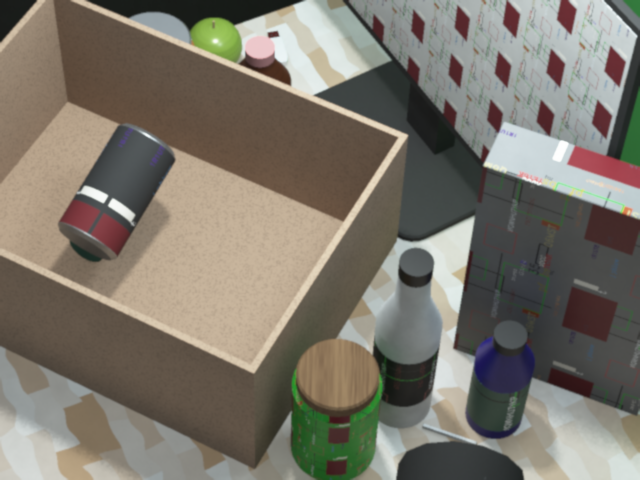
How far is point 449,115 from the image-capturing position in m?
1.712

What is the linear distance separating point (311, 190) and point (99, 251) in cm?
23.4

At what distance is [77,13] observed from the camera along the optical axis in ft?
5.638

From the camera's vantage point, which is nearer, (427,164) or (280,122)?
(280,122)

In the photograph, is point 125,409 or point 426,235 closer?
point 125,409

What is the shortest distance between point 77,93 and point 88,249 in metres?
0.227

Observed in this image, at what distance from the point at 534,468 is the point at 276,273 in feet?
1.071

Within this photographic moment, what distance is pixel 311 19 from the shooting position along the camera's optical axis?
193.3 centimetres

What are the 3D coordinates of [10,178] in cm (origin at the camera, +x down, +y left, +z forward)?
(-6.4, 32.3, 178.4)

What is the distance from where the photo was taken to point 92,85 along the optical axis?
1801mm

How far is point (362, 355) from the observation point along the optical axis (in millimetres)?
1513

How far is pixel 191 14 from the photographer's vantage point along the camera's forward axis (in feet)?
7.361

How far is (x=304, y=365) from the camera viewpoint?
1505mm

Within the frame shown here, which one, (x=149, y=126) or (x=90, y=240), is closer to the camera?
(x=90, y=240)

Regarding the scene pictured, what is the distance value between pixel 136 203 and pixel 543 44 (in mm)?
428

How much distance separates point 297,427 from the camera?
1538 millimetres

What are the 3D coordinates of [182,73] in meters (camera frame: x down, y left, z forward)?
(-0.166, 0.137, 1.707)
